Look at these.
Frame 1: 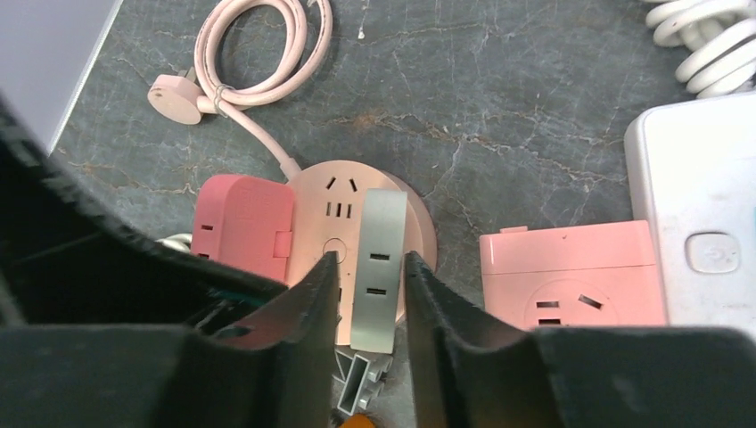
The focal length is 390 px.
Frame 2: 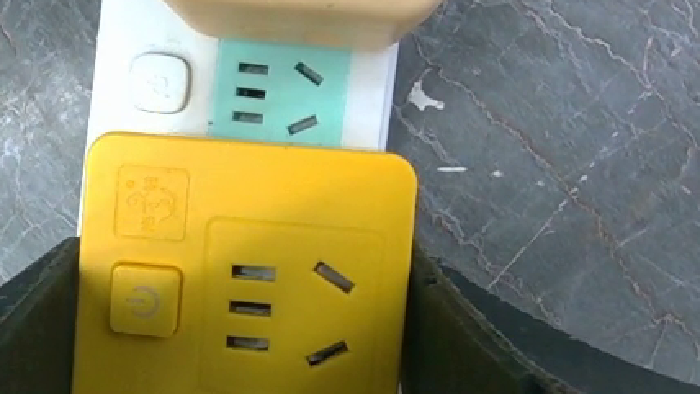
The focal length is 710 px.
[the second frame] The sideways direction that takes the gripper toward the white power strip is left.
